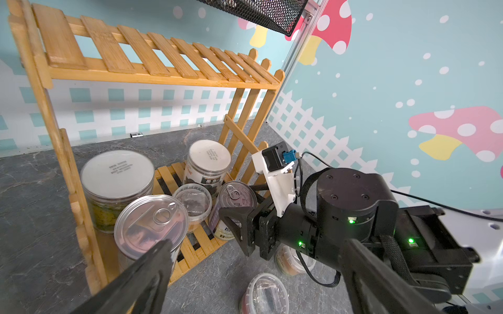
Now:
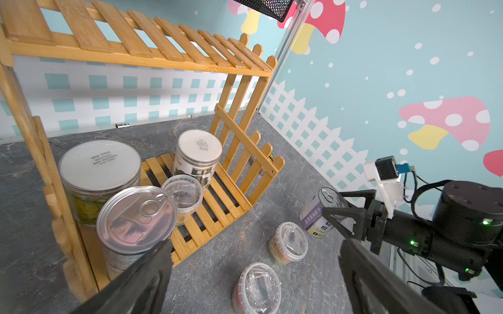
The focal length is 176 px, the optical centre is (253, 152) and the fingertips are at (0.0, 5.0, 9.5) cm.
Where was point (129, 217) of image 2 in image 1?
[143, 224]
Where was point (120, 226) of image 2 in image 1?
[135, 234]
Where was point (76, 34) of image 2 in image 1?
[104, 58]
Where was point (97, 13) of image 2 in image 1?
[121, 36]
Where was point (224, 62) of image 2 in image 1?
[234, 77]
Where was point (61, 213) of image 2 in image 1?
[83, 219]
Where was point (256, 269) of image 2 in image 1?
[263, 280]
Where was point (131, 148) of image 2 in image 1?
[145, 158]
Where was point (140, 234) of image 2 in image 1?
[153, 241]
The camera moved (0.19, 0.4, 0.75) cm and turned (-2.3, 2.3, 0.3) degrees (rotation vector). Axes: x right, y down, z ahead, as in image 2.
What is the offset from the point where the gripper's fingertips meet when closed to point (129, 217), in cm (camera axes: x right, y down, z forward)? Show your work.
Same point in image 1: (143, 224)
Lens distortion: small
Corrected for the turn = (143, 224) rotated by (2.3, -2.3, -0.3) degrees = (135, 218)
Parallax in x = 135 - 129 = 6 px, too small to triangulate
Estimated depth ≈ 19.1 cm
Right of the camera ≈ -13.6 cm
Down from the camera ≈ 6.6 cm
Offset = (right, down, depth) - fingertips = (-13.6, 6.6, 19.1) - (0.0, 5.0, 9.5) = (-13.6, 1.6, 9.6) cm
Between the fingers? no
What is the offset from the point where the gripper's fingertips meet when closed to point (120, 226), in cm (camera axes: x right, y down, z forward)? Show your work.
Same point in image 1: (135, 234)
Lens distortion: small
Corrected for the turn = (135, 234) rotated by (2.3, -2.3, -0.3) degrees = (127, 228)
Parallax in x = 127 - 120 = 7 px, too small to triangulate
Estimated depth ≈ 18.0 cm
Right of the camera ≈ -13.7 cm
Down from the camera ≈ 7.2 cm
Offset = (right, down, depth) - fingertips = (-13.7, 7.2, 18.0) - (0.0, 5.0, 9.5) = (-13.7, 2.2, 8.5) cm
Between the fingers? no
